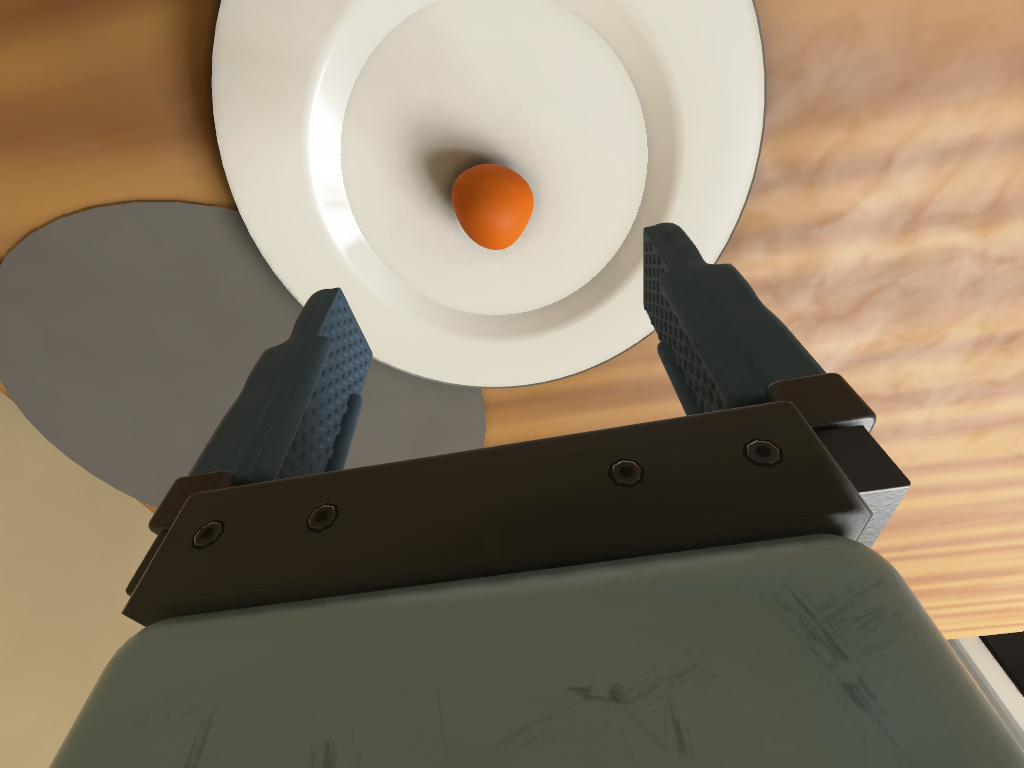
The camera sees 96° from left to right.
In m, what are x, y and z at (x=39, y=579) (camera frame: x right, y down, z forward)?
(-0.698, 0.289, 0.680)

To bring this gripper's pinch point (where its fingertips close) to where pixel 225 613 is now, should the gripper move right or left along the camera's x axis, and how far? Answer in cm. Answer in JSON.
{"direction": "left", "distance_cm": 3.2}

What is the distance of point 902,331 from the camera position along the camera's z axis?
0.323 m

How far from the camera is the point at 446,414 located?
356mm

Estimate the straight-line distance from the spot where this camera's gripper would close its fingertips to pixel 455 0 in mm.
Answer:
138

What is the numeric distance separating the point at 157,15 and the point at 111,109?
5.2cm

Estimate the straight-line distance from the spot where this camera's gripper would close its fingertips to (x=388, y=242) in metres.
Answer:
0.137

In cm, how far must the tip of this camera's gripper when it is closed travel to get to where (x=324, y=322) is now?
5.3

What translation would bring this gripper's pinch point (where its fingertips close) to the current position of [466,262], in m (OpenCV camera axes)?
(-0.022, -0.042, 0.119)

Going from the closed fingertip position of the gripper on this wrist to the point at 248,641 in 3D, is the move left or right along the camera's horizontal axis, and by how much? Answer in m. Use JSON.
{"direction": "left", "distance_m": 0.025}

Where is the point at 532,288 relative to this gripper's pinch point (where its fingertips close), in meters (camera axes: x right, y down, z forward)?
(0.018, -0.030, 0.132)

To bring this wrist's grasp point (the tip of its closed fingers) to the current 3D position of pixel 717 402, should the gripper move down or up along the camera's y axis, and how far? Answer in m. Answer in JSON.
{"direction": "down", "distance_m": 0.033}

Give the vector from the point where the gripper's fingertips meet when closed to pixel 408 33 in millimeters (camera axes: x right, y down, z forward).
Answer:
(-39, -122, 48)

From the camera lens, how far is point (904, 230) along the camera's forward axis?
0.273 m

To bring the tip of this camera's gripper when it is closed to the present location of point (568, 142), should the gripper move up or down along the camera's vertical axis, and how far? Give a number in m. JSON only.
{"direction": "up", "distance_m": 0.092}

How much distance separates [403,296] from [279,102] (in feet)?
0.360

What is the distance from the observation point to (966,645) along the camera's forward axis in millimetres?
1735

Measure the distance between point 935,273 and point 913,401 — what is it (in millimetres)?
126

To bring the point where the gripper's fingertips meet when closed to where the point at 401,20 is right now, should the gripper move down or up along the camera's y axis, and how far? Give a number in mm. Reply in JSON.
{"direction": "up", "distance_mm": 125}

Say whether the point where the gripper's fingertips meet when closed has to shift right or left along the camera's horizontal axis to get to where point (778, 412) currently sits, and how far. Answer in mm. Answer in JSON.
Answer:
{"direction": "right", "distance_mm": 43}
